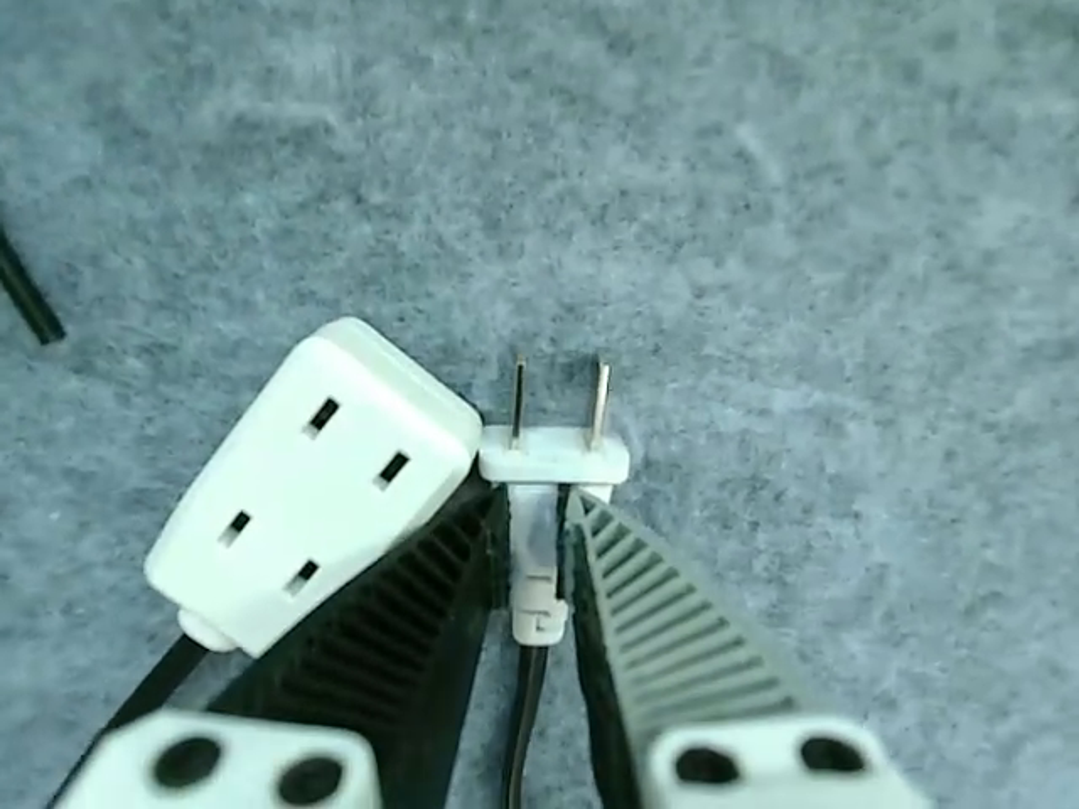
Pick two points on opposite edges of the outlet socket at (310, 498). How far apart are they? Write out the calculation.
True size ~ 5.4 cm
Edge pixels: (198, 641), (417, 365)
Size in pixels = sqrt((417 - 198)**2 + (641 - 365)**2) = 352 px
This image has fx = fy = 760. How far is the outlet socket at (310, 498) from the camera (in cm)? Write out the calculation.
Distance = focal length * true size / size in pixels = 760 * 5.4 / 352 = 11.7 cm
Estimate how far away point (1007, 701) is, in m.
0.146
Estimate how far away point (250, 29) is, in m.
0.102
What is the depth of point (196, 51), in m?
0.103
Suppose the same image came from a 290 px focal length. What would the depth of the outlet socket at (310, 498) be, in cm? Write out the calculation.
Distance = focal length * true size / size in pixels = 290 * 5.4 / 352 = 4.4 cm
